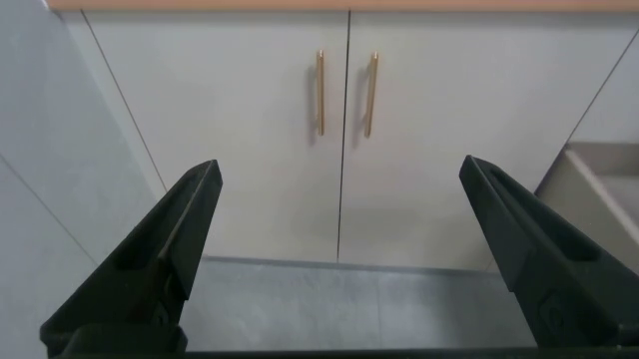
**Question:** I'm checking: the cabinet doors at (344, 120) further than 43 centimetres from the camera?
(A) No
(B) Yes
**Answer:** (B) Yes

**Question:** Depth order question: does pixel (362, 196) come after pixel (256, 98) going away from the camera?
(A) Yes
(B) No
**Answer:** (A) Yes

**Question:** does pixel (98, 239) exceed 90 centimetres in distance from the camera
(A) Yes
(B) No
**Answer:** (B) No

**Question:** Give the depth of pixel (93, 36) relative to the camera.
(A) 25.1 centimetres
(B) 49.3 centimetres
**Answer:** (B) 49.3 centimetres

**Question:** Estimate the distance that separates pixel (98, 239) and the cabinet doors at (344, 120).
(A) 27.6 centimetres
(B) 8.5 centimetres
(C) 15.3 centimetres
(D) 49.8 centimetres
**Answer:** (D) 49.8 centimetres

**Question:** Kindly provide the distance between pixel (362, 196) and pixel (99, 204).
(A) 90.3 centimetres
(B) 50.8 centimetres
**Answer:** (B) 50.8 centimetres

